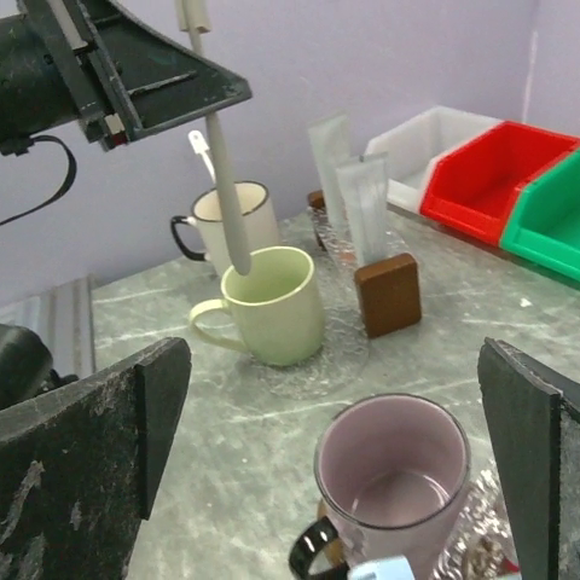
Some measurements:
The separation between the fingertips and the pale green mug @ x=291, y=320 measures 13.0 inches.
